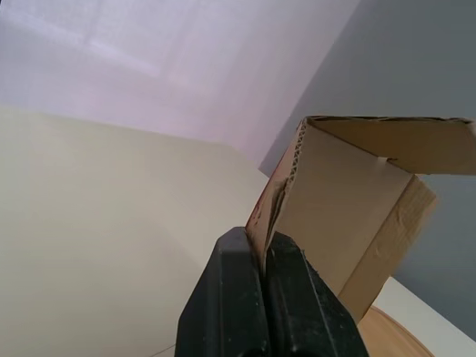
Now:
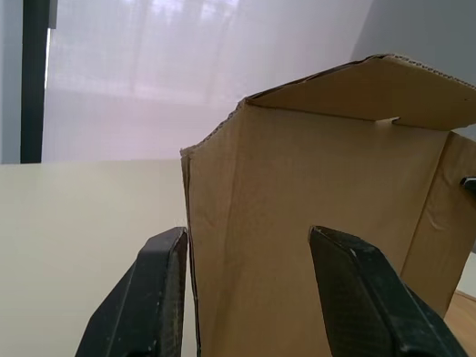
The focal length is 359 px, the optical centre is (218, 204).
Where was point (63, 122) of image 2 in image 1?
[10, 59]
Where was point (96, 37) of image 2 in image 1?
out of view
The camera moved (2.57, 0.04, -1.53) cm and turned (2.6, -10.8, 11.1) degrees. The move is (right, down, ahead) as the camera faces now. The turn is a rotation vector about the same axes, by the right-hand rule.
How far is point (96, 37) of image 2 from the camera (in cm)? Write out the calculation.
Same point in image 1: out of view, so can't triangulate
Estimated depth ≈ 62.7 cm
